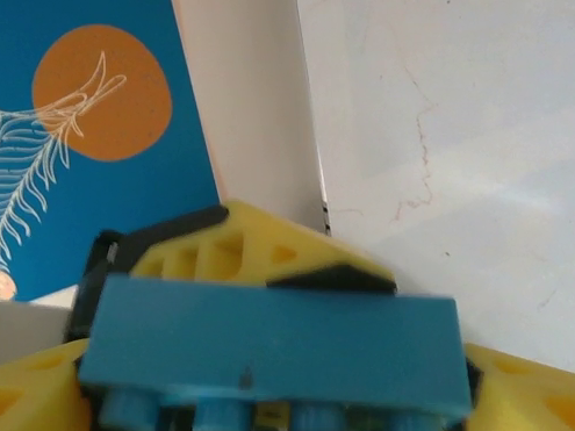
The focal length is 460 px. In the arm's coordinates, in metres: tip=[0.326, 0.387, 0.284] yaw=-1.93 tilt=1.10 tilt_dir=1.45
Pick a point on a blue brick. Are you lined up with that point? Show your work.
Blue brick: pixel (275, 352)
Going straight down, the gripper lands at: (279, 363)
Gap right in the picture: about 0.009 m
Gap up in the picture: about 0.019 m
Picture right, in the arm's axes = (cos(yaw), sin(yaw)) = (cos(-1.93), sin(-1.93)) = (-0.352, -0.936)
Picture up, in the arm's axes = (-sin(yaw), cos(yaw)) = (0.936, -0.352)
Move = gap right * picture right + gap up * picture up = 0.009 * (-0.352, -0.936) + 0.019 * (0.936, -0.352) = (0.015, -0.015) m
New position = tip + move = (0.326, 0.387) + (0.015, -0.015) = (0.341, 0.372) m
Length of the move = sqrt(0.015^2 + (-0.015)^2) = 0.021 m
Lined up (within 0.02 m)? 0.021 >= 0.02, so no
